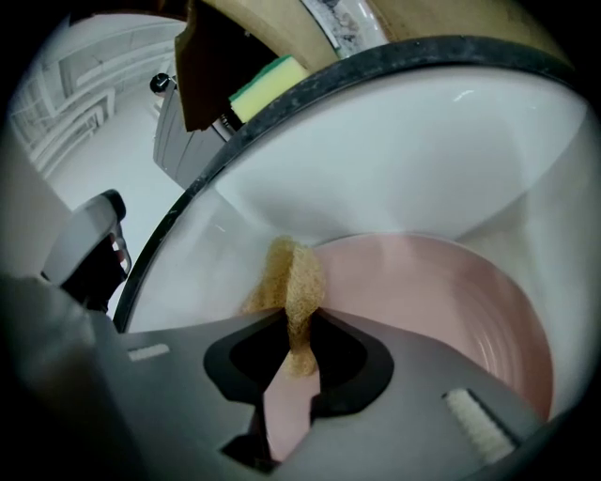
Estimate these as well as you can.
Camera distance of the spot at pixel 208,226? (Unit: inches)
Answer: 6.4
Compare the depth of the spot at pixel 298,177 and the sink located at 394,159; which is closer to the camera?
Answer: sink located at 394,159
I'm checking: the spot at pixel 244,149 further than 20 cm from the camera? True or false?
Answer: False.
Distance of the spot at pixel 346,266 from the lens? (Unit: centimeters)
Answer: 13.2
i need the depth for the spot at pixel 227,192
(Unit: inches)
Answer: 6.6
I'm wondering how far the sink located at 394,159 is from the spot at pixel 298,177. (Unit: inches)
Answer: 3.0
